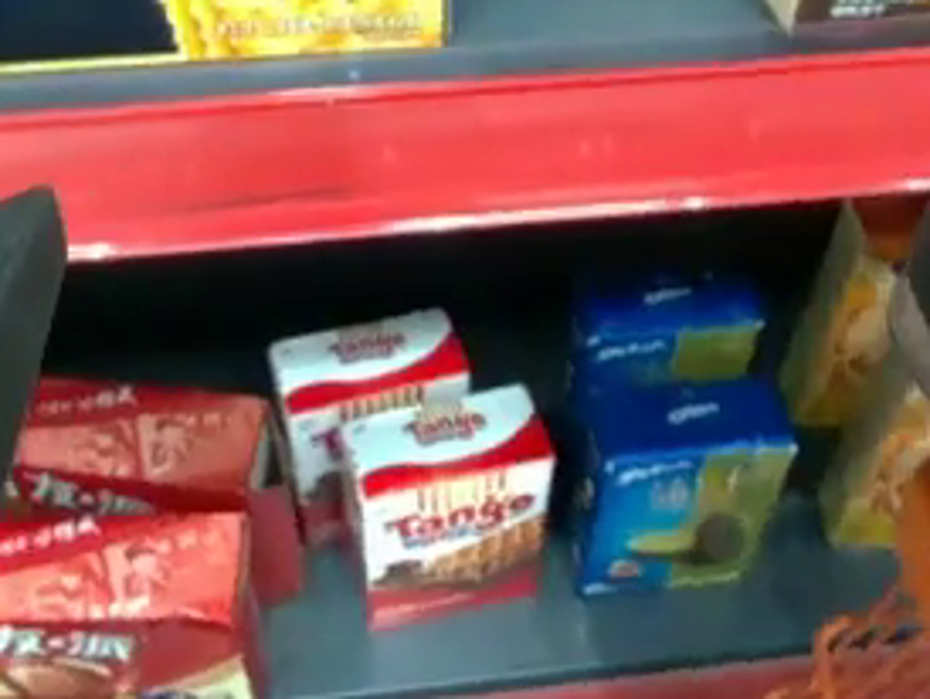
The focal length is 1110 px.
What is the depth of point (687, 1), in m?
0.314
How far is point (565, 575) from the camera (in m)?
0.664
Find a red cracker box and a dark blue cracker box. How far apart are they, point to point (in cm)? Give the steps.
Red cracker box: pixel (446, 463), depth ≈ 56.2 cm
Dark blue cracker box: pixel (687, 452), depth ≈ 56.8 cm
Offset in the image plane ≈ 12.4 cm
Depth offset = 56.8 − 56.2 = 0.6 cm
Straight-line distance = √(offset in the image plane² + depth offset²) = √(12.4² + 0.6²) = 12.4 cm
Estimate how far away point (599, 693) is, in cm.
63.0
